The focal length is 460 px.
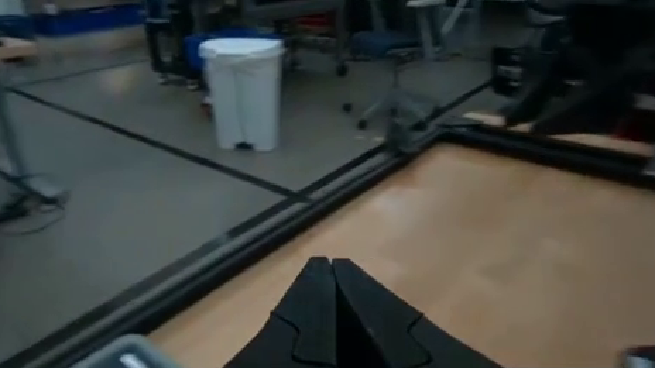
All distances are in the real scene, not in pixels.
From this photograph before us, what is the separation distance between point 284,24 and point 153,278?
292.4 cm

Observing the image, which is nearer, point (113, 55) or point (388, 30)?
point (388, 30)

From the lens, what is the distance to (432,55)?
2966 mm

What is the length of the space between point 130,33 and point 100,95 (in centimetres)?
155.6

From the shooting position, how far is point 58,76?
4.301 metres

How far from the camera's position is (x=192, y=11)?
355.4 centimetres

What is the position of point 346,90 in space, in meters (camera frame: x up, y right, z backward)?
(0.772, 0.149, -3.851)

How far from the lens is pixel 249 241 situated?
0.477 meters

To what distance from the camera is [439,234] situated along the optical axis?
529 mm

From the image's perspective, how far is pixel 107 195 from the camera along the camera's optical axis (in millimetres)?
2235

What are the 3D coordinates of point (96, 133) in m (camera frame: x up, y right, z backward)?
(0.345, -1.563, -2.989)

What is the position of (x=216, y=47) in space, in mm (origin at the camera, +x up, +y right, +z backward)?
(756, -616, -2511)

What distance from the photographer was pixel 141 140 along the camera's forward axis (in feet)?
9.515

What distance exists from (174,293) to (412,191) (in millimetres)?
351

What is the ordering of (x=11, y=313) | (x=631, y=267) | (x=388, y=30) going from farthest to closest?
(x=388, y=30), (x=11, y=313), (x=631, y=267)

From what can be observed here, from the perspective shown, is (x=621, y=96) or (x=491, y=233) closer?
(x=621, y=96)

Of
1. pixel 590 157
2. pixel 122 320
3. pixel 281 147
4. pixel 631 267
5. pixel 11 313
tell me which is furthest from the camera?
pixel 281 147

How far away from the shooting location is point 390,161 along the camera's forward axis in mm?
677

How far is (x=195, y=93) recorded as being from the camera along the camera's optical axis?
377.5 cm

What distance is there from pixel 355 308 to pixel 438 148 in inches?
27.80

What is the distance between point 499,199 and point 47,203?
7.275ft

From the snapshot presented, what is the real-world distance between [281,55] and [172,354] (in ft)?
7.731

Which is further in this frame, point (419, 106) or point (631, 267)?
point (419, 106)
